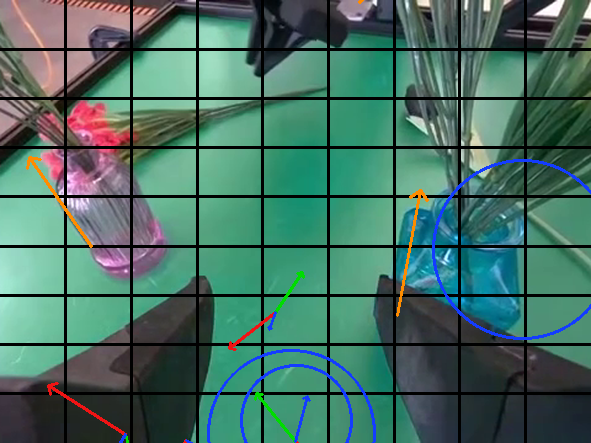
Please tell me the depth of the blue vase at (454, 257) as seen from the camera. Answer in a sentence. The distance from the camera to the blue vase at (454, 257) is 216 mm.
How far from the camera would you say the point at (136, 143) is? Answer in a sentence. The camera sees the point at (136, 143) at a depth of 444 mm.
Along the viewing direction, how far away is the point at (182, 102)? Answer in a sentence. The depth of the point at (182, 102) is 516 mm.
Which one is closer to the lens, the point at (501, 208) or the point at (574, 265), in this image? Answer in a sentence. Between the point at (501, 208) and the point at (574, 265), the lens is nearest to the point at (501, 208).
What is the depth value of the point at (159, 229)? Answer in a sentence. Seen from the camera, the point at (159, 229) lies at a depth of 356 mm.
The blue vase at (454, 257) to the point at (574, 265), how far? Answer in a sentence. Measured in 3D, the distance from the blue vase at (454, 257) to the point at (574, 265) is 192 mm.
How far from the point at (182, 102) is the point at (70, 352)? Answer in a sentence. The distance separating the point at (70, 352) and the point at (182, 102) is roughly 340 mm.
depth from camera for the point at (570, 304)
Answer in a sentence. The distance between the camera and the point at (570, 304) comes out to 320 mm.
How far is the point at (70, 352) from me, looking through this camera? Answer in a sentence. The point at (70, 352) appears at a camera distance of 301 mm.
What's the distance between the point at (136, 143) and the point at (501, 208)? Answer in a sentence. distance from the point at (136, 143) to the point at (501, 208) is roughly 388 mm
